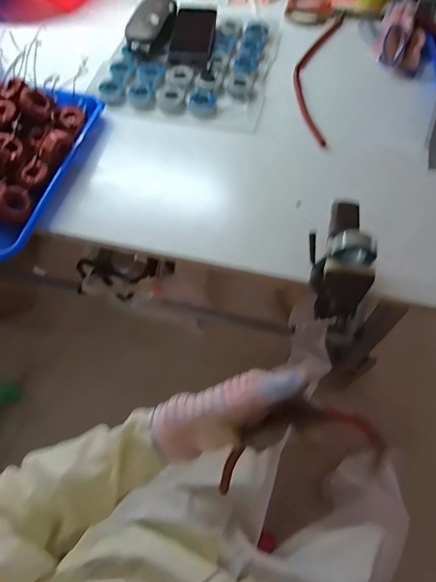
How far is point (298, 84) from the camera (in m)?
0.668
